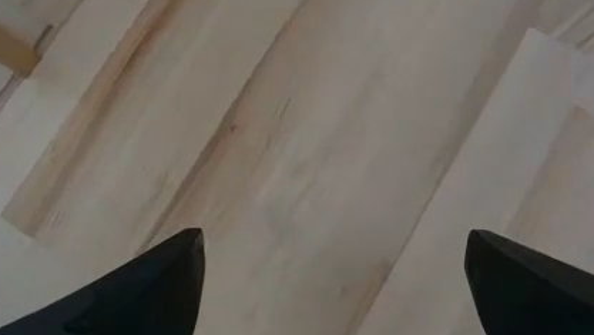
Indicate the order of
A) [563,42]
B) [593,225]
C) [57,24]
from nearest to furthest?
[593,225] → [563,42] → [57,24]

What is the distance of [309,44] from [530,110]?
144mm

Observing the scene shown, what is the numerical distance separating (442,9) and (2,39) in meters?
0.278

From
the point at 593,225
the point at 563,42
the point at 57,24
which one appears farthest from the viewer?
the point at 57,24

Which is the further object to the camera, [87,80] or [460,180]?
[87,80]

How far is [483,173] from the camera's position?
0.277 metres

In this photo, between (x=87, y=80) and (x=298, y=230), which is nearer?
(x=298, y=230)

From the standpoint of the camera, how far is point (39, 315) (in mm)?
63

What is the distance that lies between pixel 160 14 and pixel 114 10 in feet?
0.106

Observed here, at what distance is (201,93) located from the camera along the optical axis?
11.79 inches

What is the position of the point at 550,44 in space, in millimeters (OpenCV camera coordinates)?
(161, -78, 291)

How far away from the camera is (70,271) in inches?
11.04

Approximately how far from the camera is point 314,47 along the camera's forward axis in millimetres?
301

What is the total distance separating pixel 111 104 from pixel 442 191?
0.217 metres

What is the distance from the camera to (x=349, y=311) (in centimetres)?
26.6

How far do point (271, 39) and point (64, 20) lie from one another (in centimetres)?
14.4

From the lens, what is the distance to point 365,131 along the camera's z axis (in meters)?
0.287

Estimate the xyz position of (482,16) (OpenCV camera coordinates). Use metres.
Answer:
(0.120, -0.098, 0.298)

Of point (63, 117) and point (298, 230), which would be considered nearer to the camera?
point (298, 230)

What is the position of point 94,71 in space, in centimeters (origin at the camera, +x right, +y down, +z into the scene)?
(-13.4, -6.3, 30.7)

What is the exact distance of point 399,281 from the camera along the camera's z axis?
0.268 metres

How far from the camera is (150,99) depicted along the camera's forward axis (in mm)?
301

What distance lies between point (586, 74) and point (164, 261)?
11.70 inches
